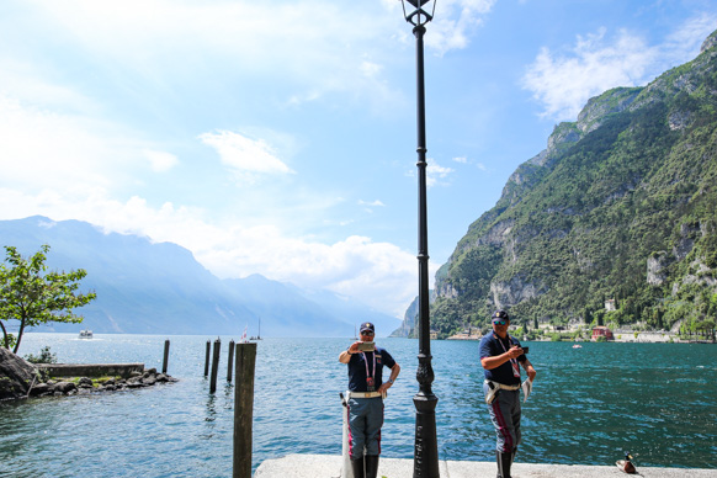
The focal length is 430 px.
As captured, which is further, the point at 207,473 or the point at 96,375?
the point at 96,375

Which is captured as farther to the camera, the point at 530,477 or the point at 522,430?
the point at 522,430

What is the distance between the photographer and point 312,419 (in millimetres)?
18752

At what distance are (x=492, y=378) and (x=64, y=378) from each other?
30401 millimetres

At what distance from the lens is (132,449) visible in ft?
44.4

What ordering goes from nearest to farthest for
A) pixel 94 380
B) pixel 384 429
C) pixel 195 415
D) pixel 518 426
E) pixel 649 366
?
pixel 518 426, pixel 384 429, pixel 195 415, pixel 94 380, pixel 649 366

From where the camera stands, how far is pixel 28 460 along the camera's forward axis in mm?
12139

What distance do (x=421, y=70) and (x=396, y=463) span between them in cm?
644

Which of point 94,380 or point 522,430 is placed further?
point 94,380

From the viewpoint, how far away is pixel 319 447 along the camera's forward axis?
46.1ft

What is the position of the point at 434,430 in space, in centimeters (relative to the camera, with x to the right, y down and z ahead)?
(92, 232, 512)

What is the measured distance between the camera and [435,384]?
108ft

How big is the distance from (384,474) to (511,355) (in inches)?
118

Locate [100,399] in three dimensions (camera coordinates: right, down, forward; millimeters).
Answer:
(-13498, 8471, 22727)

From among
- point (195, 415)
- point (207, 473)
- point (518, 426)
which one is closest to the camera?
point (518, 426)

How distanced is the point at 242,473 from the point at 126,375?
28.1 m

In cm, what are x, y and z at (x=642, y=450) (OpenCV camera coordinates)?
(913, 679, 1339)

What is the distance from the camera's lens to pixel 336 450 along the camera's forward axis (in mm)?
13844

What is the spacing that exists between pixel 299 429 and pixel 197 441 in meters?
3.88

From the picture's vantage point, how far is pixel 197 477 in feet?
36.0

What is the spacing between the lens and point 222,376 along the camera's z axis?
130 ft

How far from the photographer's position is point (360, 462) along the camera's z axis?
5.69 metres

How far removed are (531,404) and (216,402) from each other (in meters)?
17.3
